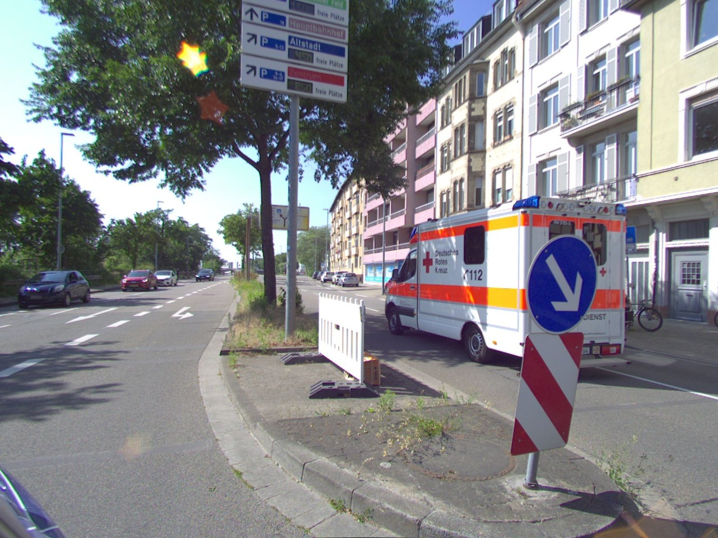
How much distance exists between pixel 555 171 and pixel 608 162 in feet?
19.2

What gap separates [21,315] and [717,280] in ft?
64.5

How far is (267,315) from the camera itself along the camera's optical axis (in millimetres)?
13208

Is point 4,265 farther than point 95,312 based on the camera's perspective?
Yes

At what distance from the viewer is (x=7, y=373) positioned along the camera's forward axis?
22.5ft

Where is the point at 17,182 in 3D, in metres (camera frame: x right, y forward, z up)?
(-18.17, 24.20, 4.46)

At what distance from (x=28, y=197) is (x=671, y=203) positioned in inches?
1081

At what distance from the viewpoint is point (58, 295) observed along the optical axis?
1927cm

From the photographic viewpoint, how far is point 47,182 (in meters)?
24.5

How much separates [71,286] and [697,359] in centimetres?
2214

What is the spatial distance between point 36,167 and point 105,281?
16.5 m

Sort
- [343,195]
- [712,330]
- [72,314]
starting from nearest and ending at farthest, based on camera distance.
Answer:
[712,330] < [72,314] < [343,195]

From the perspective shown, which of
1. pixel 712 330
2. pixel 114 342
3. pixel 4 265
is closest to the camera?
pixel 712 330

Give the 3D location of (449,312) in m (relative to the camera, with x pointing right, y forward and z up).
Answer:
(1.75, 8.62, -0.81)

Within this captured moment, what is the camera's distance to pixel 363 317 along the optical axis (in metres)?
5.46

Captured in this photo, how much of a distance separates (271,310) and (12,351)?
6360mm

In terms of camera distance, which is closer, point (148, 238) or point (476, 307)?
point (476, 307)

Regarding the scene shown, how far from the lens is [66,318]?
48.7 feet

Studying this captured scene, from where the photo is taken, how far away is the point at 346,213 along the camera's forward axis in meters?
70.6

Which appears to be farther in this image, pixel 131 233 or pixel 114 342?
pixel 131 233

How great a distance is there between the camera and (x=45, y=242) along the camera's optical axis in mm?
33427

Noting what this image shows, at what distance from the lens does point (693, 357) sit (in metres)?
5.62

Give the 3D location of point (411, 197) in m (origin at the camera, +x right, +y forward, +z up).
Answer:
(4.51, 38.49, 5.95)
